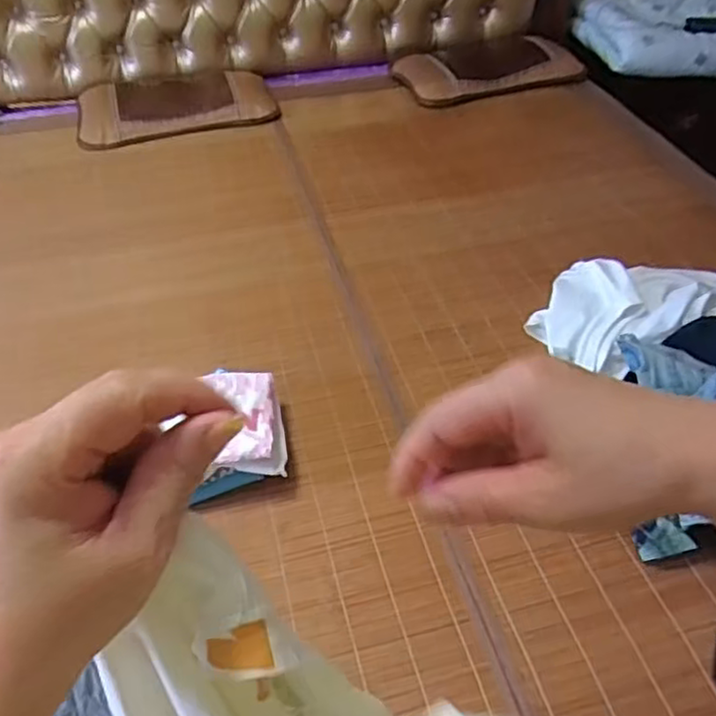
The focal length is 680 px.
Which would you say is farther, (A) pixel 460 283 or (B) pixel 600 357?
(A) pixel 460 283

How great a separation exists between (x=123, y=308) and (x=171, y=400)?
3.422ft

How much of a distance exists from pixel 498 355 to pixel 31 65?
1.418m

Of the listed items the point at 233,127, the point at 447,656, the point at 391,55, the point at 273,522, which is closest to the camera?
the point at 447,656

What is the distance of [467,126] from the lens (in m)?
1.592

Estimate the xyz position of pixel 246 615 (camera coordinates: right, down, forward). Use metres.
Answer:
(-0.038, 0.088, 0.232)

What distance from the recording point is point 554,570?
32.46 inches

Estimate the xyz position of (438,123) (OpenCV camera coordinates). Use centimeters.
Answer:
(19.3, -56.3, 161.9)

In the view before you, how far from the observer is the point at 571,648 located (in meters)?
0.760

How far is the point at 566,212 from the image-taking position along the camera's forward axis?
1.318 meters

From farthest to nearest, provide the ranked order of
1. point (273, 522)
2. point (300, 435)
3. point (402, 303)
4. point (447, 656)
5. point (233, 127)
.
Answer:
point (233, 127) → point (402, 303) → point (300, 435) → point (273, 522) → point (447, 656)

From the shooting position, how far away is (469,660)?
749mm

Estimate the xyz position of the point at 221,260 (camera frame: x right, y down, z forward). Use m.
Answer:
(-0.254, -0.182, 1.261)

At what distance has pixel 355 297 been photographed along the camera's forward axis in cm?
117.4

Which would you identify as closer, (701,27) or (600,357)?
(600,357)

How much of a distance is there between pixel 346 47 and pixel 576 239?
0.928 meters

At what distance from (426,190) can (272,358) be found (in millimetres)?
569

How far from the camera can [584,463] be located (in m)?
0.243

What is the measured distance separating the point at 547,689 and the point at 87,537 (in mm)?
680

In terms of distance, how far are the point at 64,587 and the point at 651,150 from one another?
4.952 feet

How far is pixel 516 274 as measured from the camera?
1.219m

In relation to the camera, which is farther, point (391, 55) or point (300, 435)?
point (391, 55)

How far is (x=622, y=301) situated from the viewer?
1.034 m
